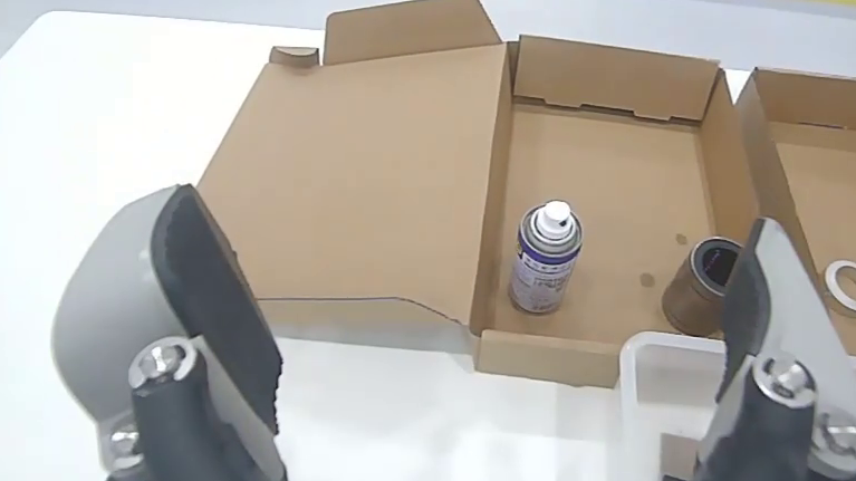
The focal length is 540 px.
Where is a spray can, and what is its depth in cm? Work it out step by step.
Location: (547, 249)
Opposite edges: (515, 251), (574, 262)
Size in pixels = √((574 - 515)² + (262 - 251)²) = 60 px
Actual size ≈ 4.0 cm
Distance from the camera = focal length × actual size / size in pixels = 540 × 4.0 / 60 = 36.0 cm
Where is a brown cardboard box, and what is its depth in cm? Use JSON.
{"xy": [373, 180], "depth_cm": 44.9}
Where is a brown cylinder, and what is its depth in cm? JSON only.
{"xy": [695, 290], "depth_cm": 38.5}
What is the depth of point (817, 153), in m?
0.55
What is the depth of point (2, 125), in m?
0.52
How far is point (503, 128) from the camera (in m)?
0.51
